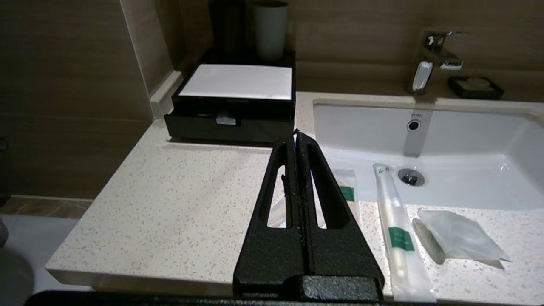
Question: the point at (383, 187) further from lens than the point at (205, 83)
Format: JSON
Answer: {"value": false}

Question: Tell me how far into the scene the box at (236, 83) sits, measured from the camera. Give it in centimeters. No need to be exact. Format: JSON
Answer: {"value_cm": 53}

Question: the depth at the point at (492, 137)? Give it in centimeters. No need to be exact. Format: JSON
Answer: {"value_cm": 63}

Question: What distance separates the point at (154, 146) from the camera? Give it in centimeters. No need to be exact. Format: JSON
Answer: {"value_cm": 49}

